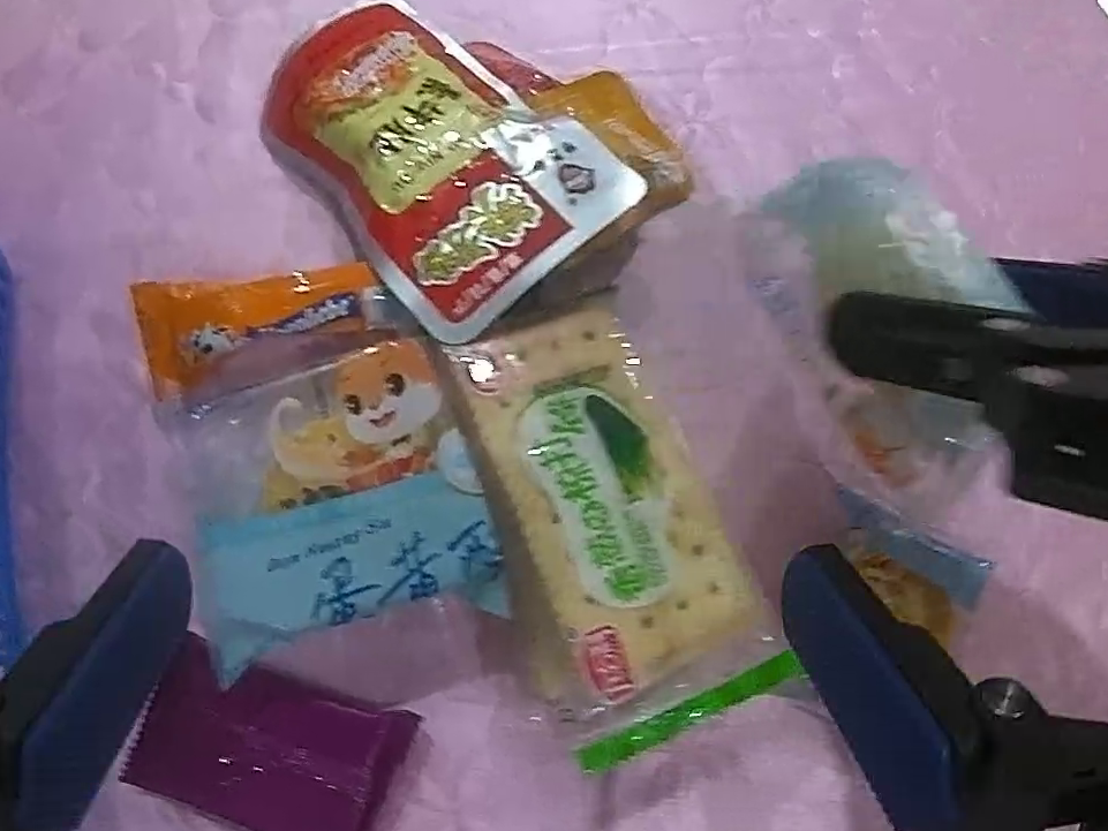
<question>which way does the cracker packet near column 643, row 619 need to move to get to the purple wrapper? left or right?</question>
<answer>left</answer>
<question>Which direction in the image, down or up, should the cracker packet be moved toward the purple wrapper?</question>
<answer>down</answer>
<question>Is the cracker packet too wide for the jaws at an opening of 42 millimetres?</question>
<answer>Yes.</answer>
